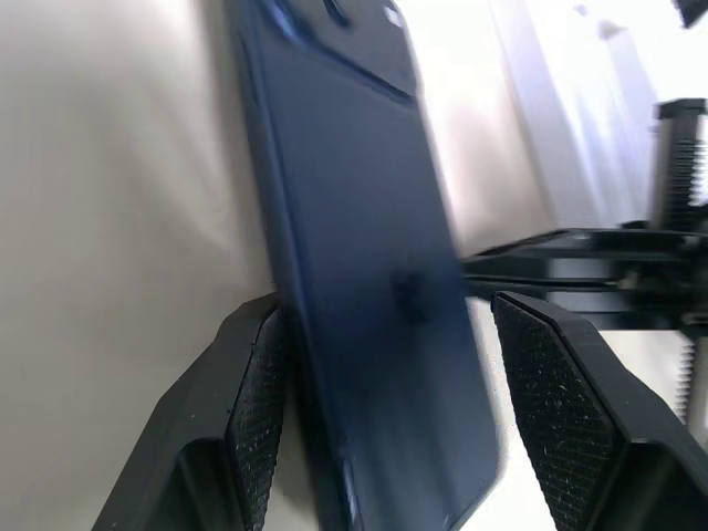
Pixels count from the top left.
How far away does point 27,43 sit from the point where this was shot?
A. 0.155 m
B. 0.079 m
B.
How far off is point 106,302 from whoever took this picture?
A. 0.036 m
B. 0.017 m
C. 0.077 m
C.
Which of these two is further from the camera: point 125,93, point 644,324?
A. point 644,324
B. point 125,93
A.
